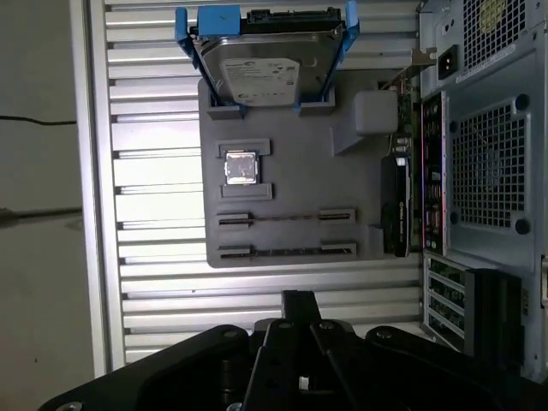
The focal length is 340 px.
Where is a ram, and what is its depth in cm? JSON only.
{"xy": [287, 217], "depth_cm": 36.6}
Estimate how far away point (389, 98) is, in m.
0.228
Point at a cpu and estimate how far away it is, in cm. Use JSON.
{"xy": [241, 166], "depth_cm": 35.3}
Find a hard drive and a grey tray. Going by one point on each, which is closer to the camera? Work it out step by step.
Hard drive: pixel (261, 73), depth ≈ 26.8 cm
Grey tray: pixel (300, 171), depth ≈ 36.5 cm
Comparison: 26.8 < 36.5
Closer: hard drive
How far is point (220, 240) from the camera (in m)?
0.366
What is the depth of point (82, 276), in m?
1.182
